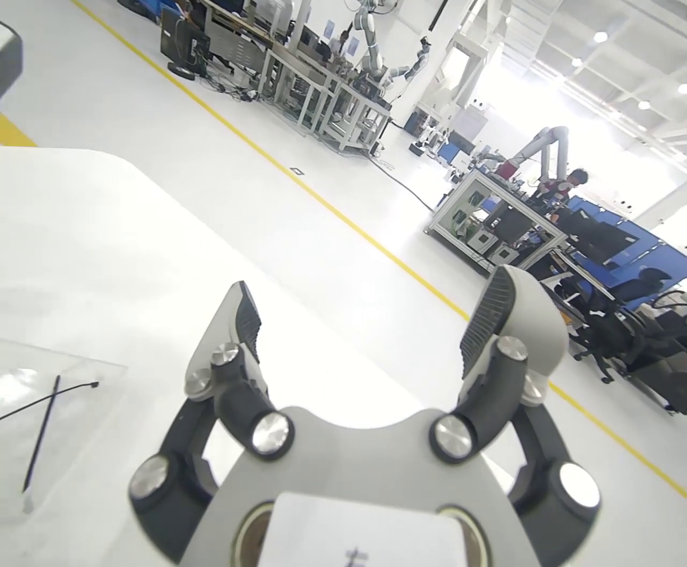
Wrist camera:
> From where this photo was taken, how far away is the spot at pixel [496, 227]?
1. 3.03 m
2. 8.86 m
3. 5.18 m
1
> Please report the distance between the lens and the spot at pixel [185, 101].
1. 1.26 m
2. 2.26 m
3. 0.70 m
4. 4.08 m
2
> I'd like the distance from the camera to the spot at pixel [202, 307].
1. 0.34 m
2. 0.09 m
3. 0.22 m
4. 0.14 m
1
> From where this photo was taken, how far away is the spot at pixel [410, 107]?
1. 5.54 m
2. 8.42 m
1
